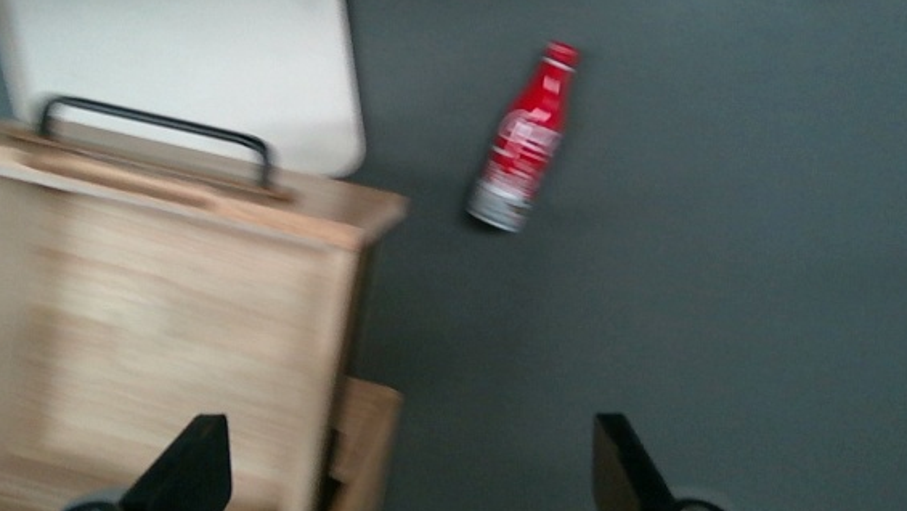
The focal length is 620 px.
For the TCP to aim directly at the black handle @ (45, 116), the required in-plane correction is 10.3 inches left and 3.3 inches up.
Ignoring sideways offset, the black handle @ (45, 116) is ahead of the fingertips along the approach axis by 10.8 inches.
